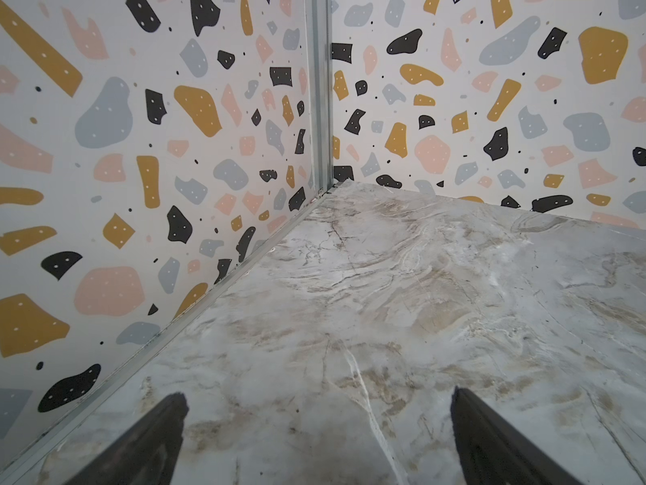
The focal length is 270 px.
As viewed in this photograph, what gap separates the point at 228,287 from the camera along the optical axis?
0.323 m

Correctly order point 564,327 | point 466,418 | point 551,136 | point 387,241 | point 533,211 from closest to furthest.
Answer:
point 466,418 < point 564,327 < point 387,241 < point 551,136 < point 533,211

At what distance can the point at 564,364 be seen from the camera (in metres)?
0.221

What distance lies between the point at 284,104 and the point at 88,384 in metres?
0.418

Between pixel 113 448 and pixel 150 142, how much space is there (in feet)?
0.913

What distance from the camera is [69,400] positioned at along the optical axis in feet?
0.805

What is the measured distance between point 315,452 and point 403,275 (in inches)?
7.65

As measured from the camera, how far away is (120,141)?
25.0cm

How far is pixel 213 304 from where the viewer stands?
11.23 inches

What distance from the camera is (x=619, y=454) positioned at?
0.562ft

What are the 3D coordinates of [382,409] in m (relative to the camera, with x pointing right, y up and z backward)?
(0.044, -0.115, -0.196)

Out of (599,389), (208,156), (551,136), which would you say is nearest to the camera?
(599,389)

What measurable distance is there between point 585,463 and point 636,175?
385 mm

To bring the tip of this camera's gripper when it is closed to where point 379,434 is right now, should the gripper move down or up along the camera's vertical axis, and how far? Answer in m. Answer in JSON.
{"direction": "down", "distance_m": 0.069}

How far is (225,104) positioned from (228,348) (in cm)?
27.3

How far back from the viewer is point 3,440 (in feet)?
0.685

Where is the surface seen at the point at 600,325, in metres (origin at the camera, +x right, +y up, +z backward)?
(0.253, -0.071, -0.251)

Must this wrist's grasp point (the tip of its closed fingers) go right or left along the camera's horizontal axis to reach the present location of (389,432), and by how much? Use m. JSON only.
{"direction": "right", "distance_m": 0.049}

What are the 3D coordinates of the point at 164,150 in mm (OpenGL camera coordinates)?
(-168, 90, -288)

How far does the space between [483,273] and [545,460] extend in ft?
0.921

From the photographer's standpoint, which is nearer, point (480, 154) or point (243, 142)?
point (243, 142)

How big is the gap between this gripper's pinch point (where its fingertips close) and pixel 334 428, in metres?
0.117

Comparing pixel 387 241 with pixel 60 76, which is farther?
pixel 387 241

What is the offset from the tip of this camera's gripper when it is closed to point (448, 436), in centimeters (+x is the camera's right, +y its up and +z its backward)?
(8.8, -6.8, -8.9)

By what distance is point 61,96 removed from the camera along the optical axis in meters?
0.211

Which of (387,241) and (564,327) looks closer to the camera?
(564,327)

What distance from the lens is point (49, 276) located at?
220 mm
